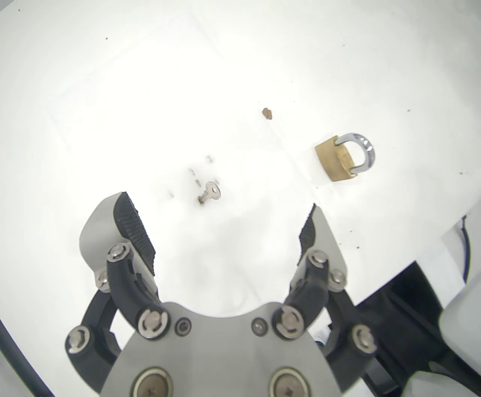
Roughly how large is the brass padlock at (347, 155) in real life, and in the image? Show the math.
Physical size ≈ 4.1 cm
Edge pixels: (337, 135), (357, 174)
Apparent size = √((357 − 337)² + (174 − 135)²) = 44 px
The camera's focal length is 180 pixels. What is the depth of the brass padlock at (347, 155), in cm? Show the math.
Depth = focal length × physical size / apparent size = 180 × 4.1 / 44 = 16.8 cm
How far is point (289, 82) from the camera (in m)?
0.201
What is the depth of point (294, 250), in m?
0.197
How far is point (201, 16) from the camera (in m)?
0.198
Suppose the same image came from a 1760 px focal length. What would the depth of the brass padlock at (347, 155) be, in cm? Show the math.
Depth = focal length × physical size / apparent size = 1760 × 4.1 / 44 = 164.0 cm
